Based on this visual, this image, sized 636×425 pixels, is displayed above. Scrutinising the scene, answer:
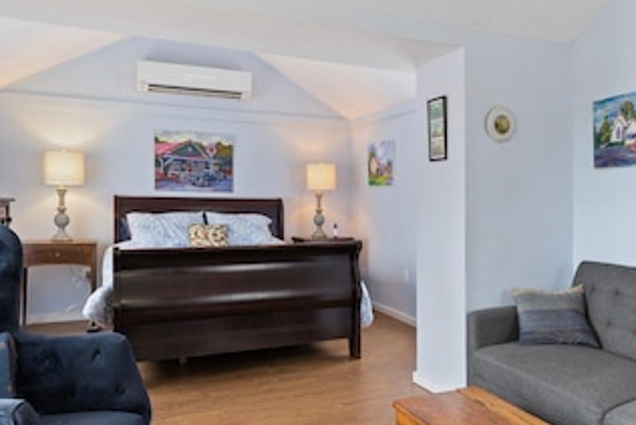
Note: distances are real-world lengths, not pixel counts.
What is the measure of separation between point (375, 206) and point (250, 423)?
3455 mm

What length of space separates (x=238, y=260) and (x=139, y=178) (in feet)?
7.87

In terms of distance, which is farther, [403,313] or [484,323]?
[403,313]

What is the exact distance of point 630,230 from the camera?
3.02m

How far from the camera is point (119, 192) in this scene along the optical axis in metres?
6.24

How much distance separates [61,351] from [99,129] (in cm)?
431

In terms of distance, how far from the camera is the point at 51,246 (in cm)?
560

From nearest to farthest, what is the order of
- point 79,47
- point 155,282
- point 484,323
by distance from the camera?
point 484,323 → point 155,282 → point 79,47

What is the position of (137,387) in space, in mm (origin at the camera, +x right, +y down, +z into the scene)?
(-612, 620, 2272)

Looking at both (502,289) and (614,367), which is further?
(502,289)

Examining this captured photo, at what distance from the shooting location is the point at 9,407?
1.59 metres

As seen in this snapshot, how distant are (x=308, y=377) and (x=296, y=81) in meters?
3.55

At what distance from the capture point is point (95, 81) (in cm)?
611

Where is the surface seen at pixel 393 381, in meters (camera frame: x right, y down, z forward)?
(0.51, 1.10, 3.82)

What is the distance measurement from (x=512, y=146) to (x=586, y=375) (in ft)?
4.87

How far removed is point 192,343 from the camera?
13.8 ft

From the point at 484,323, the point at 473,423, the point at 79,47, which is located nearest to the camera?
the point at 473,423

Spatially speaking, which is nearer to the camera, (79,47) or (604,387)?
(604,387)

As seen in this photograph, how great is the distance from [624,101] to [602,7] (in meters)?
0.61

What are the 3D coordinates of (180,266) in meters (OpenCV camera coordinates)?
(-0.87, 0.36, 4.18)

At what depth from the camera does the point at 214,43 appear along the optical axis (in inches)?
142

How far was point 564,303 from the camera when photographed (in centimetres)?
293

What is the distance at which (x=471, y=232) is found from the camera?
3.27m
